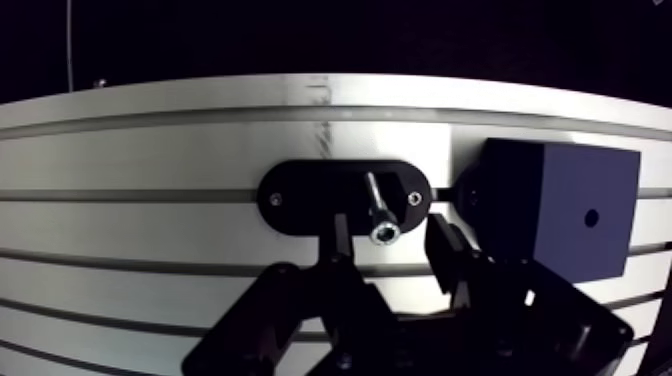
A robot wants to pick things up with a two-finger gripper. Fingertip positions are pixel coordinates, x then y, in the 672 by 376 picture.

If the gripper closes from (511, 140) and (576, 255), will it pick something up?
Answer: No

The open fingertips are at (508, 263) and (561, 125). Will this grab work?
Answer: Yes

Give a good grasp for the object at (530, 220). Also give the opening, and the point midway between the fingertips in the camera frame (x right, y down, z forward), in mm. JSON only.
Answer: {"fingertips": [[538, 275], [553, 125]], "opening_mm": 90, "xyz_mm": [132, 6, 195]}

